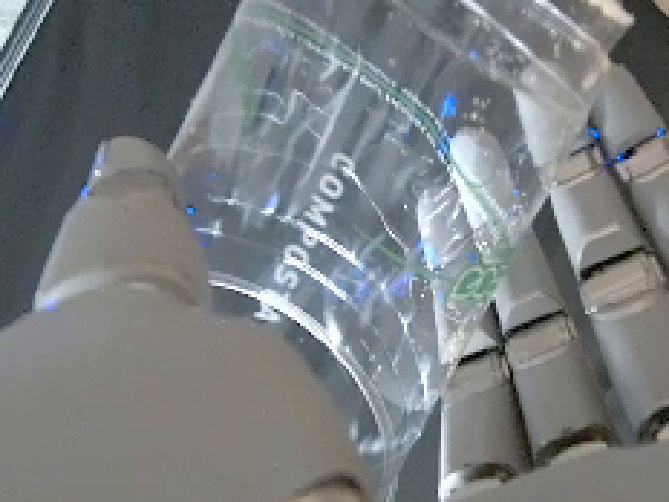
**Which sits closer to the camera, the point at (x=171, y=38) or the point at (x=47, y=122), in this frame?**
the point at (x=171, y=38)

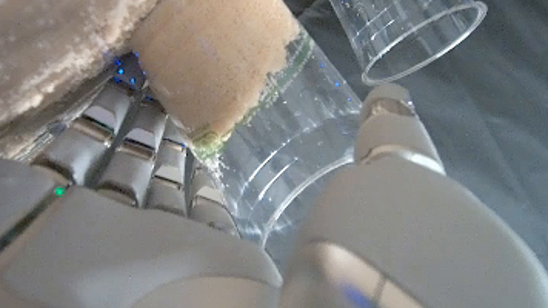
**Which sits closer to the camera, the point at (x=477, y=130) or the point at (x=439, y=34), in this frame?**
the point at (x=439, y=34)

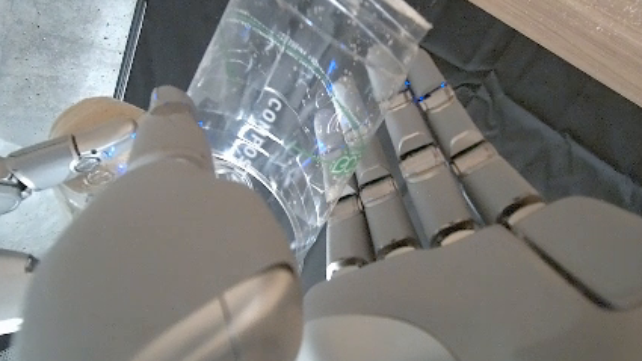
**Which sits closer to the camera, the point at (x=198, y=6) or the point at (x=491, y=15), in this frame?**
the point at (x=491, y=15)

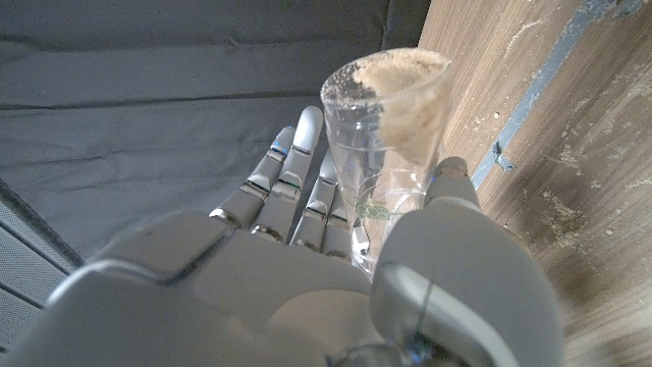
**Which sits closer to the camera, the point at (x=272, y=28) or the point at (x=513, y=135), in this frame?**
the point at (x=513, y=135)

